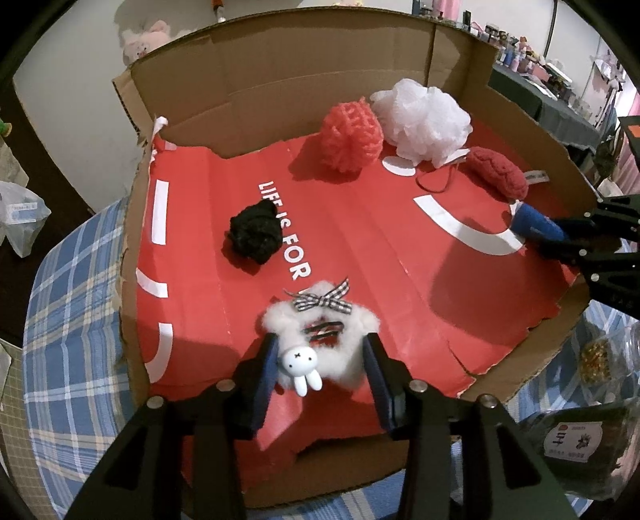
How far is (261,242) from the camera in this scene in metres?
0.136

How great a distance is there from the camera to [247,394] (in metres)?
0.075

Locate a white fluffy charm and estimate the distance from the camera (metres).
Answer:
(320, 339), 0.127 metres

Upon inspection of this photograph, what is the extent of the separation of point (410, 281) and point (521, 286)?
0.325 ft

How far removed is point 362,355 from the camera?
11.7 cm

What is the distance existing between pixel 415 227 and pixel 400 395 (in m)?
0.129

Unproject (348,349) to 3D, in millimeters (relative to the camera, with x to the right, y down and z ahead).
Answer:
(14, 36, 118)

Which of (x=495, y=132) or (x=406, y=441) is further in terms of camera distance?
(x=495, y=132)

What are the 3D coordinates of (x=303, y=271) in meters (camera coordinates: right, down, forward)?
(-0.011, -0.004, 0.156)

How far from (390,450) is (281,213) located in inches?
6.57

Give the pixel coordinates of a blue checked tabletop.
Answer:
(72, 320)

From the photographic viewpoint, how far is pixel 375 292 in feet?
0.482

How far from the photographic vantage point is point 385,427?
0.069 metres

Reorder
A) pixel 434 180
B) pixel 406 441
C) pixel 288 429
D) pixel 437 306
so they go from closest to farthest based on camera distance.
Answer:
1. pixel 406 441
2. pixel 288 429
3. pixel 437 306
4. pixel 434 180

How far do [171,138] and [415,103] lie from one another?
8.48 inches

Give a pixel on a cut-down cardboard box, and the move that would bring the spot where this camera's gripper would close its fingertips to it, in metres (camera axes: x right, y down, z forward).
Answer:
(279,80), offset (-0.035, -0.205, 0.028)

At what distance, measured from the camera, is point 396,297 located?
0.145 m

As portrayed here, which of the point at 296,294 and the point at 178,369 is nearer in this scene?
the point at 178,369

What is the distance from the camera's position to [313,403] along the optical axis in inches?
4.63

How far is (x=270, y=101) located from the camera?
0.176 meters
